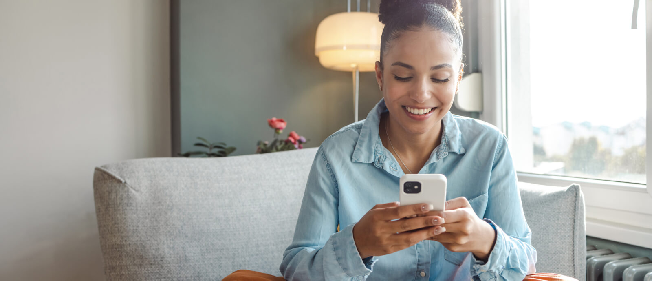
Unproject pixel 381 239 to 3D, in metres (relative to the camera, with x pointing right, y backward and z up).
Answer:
(0.08, -0.65, -0.14)

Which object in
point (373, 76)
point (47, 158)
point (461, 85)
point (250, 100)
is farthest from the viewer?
point (250, 100)

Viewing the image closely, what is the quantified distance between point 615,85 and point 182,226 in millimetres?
1187

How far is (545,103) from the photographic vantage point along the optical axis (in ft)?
4.60

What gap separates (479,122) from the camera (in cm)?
89

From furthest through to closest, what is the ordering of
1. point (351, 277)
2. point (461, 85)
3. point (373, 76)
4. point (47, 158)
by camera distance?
point (47, 158)
point (461, 85)
point (373, 76)
point (351, 277)

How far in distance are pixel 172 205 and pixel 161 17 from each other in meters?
1.41

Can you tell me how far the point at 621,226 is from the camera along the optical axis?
1137mm

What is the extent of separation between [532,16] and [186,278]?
126 centimetres

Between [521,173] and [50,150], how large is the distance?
6.11 ft

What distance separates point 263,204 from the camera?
45.4 inches

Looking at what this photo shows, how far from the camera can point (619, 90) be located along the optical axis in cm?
118

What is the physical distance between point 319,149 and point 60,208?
5.05 feet

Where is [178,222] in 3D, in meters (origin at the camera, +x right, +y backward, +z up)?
(-0.36, -1.06, -0.20)

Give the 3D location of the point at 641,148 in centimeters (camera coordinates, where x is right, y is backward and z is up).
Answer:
(80, -112, -2)

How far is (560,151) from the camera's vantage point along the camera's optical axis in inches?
53.7

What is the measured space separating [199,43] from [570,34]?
61.0 inches

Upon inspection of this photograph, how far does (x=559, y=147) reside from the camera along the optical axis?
1.37 m

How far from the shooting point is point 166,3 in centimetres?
218

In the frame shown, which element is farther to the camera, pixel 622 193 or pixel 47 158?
pixel 47 158

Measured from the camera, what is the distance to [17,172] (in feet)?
5.92

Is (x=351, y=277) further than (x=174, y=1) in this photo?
No

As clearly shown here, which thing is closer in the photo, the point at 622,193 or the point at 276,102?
the point at 622,193
